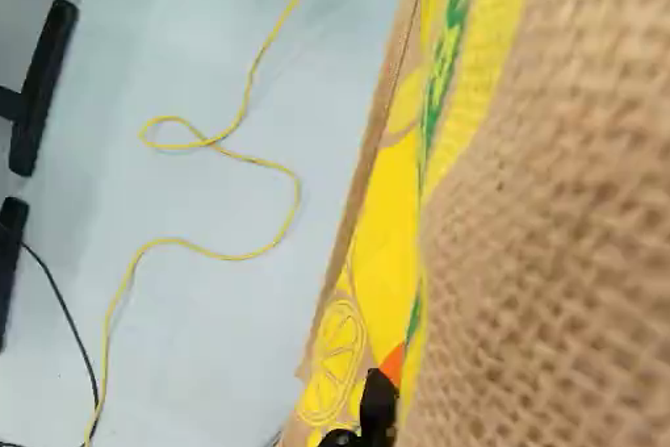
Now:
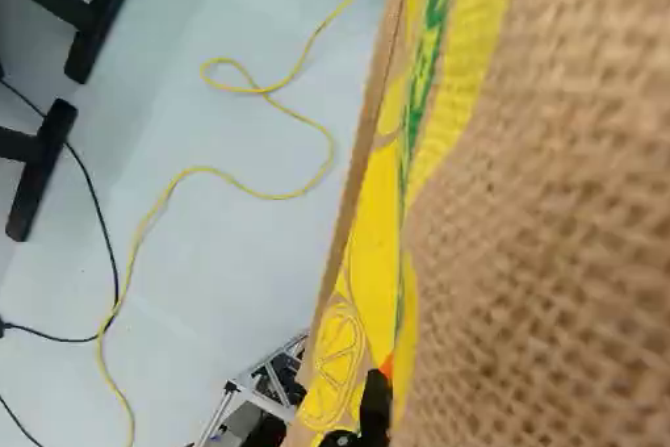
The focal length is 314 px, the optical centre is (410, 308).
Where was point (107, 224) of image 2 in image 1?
[74, 319]
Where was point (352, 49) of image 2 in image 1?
[300, 71]
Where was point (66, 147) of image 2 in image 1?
[23, 248]
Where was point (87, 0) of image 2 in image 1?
[18, 90]
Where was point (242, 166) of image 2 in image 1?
[203, 229]
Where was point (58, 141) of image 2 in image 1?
[14, 243]
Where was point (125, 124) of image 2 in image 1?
[76, 209]
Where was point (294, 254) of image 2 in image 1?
[277, 317]
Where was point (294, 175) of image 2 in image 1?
[261, 227]
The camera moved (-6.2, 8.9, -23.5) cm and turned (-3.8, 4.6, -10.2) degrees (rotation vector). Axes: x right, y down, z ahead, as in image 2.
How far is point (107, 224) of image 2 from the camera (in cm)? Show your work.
Same point in image 1: (74, 319)
Lens distortion: too large to triangulate
Depth by eye ≈ 123.8 cm
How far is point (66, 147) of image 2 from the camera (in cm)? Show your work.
Same point in image 1: (23, 248)
Lens distortion: too large to triangulate
Depth by eye ≈ 119.0 cm
